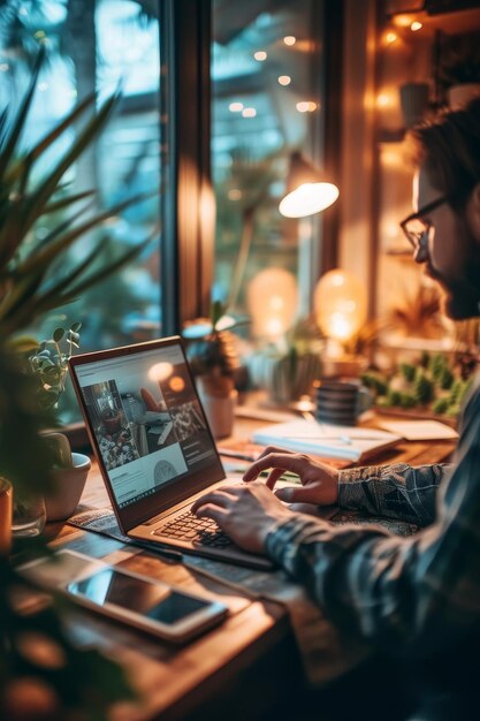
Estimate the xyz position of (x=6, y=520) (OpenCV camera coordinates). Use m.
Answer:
(-0.34, 0.23, 1.05)

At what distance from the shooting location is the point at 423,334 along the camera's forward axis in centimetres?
262

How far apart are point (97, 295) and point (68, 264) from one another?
0.69ft

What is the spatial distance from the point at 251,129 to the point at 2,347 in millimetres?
2121

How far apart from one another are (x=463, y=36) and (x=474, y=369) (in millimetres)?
1154

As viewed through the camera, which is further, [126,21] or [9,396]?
[126,21]

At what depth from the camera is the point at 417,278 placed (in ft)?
8.83

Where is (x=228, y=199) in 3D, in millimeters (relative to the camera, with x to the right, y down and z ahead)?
(-41, -573, 2557)

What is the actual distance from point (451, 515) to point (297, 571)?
0.23 m

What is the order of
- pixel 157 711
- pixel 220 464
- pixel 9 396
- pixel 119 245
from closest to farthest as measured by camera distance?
pixel 9 396 → pixel 157 711 → pixel 220 464 → pixel 119 245

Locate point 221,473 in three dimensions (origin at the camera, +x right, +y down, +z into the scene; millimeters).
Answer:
(-37, 226, 1428)

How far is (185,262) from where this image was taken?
6.57ft

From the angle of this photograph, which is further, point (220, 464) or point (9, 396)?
point (220, 464)

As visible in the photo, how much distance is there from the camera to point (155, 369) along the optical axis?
1.33m

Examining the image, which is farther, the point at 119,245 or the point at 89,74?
the point at 119,245

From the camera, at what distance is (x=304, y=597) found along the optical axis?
0.96 m

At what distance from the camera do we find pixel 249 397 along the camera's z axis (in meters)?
2.34

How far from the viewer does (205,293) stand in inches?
81.9

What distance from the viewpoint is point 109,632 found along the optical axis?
0.86 m

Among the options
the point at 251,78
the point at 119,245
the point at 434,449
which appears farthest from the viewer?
the point at 119,245

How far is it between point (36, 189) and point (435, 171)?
679 millimetres

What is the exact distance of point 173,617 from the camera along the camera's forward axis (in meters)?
0.87

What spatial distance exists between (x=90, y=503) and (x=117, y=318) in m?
1.28
